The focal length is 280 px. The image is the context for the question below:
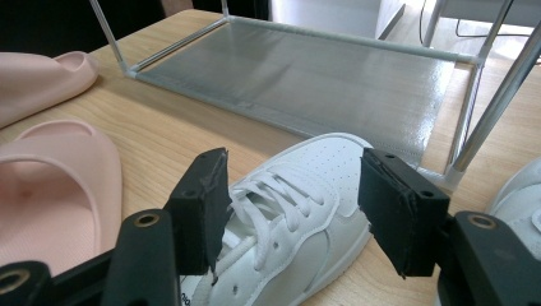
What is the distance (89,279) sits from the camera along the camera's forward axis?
61 millimetres

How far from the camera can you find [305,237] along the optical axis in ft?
0.497

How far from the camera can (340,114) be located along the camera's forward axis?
339 millimetres

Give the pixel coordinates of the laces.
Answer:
[281, 196]

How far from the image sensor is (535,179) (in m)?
0.184

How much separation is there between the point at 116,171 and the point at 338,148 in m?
0.225

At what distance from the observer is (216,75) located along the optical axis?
42.7 cm

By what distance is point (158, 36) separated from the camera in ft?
1.849

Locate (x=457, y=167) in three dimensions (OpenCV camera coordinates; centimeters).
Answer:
(16.0, 1.3, 23.4)

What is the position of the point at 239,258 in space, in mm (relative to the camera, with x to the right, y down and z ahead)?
(-13, 46, 121)

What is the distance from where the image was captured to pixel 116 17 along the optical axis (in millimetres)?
1231

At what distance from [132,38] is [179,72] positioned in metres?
0.207

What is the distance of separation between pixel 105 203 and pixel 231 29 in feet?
1.398

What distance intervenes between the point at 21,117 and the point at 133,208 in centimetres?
27.6

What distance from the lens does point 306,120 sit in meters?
0.334

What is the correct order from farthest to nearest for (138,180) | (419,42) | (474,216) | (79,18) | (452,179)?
(419,42), (79,18), (138,180), (452,179), (474,216)

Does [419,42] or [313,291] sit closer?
[313,291]

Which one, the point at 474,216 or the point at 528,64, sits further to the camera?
the point at 528,64
